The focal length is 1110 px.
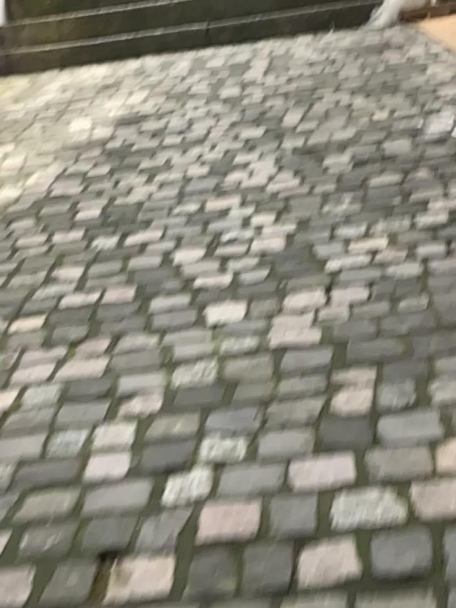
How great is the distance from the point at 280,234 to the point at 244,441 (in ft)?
3.54

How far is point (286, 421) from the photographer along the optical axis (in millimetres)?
1807

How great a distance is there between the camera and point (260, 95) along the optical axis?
4.41m

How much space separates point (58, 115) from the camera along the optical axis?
187 inches

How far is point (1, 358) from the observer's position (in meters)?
2.30

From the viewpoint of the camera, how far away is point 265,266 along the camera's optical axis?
2.57 meters

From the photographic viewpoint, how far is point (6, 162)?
4.08 meters

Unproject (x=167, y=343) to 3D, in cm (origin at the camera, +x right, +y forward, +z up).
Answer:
(-12, 222, -8)

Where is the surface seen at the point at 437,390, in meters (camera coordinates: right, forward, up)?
(0.35, 1.83, -0.14)

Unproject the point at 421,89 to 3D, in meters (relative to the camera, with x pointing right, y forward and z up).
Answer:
(0.69, 3.95, 0.77)

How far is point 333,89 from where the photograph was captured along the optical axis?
422 centimetres

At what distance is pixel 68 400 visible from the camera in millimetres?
2051

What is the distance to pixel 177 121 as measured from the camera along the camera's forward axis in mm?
4277
